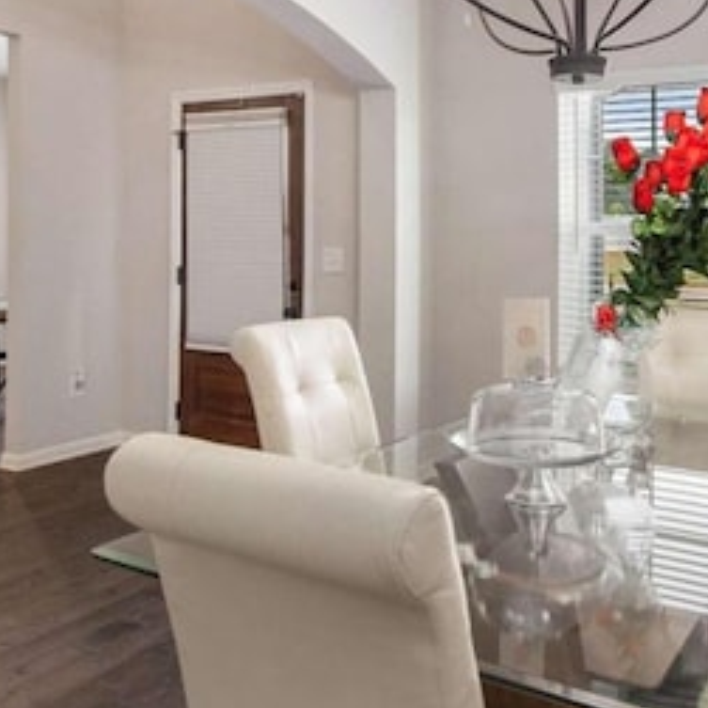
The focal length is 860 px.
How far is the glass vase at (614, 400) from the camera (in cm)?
213.7
